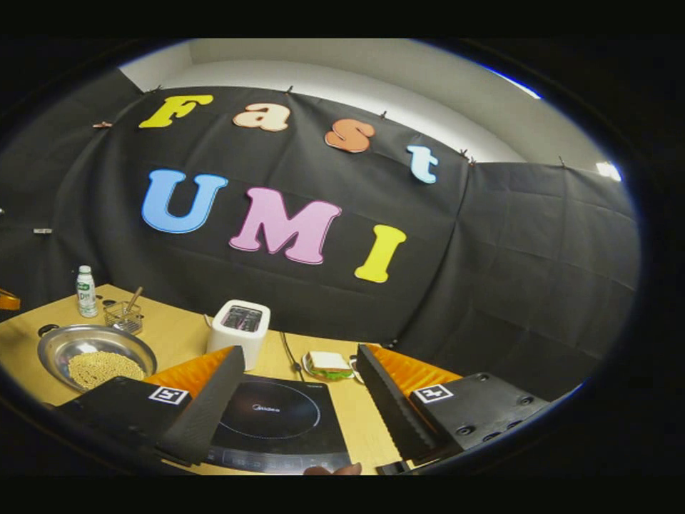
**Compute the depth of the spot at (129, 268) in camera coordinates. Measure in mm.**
I'd say 555 mm.

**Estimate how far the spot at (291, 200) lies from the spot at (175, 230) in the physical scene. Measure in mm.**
Looks like 468 mm.

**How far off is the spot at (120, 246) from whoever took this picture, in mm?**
522 mm.

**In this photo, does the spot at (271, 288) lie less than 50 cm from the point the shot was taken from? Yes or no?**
no

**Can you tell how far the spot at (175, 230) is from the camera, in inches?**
I'd estimate 25 in.

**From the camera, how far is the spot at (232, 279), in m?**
Roughly 0.72 m from the viewpoint.

